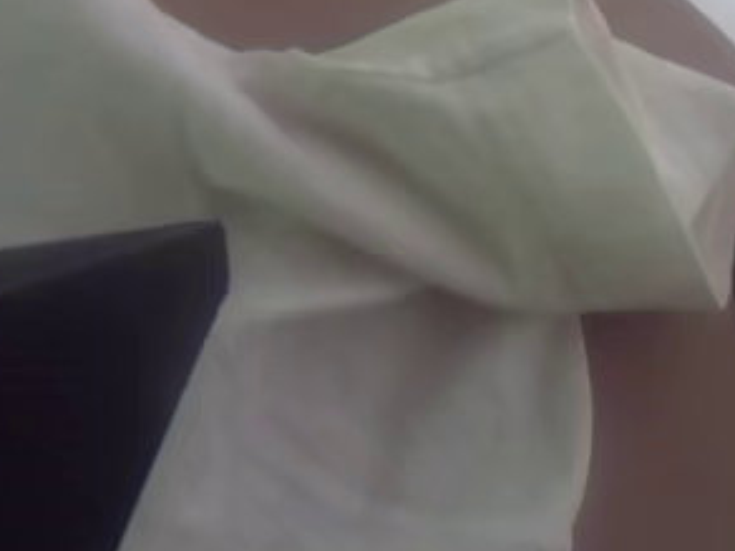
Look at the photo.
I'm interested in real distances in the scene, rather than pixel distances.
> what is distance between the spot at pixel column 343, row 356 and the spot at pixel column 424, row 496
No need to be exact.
4 cm.
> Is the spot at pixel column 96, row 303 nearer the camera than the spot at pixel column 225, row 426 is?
Yes.
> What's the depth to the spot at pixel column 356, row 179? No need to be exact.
21 cm.
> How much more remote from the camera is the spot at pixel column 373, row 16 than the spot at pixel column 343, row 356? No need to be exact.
3 cm.
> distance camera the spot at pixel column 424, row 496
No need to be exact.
20 cm.
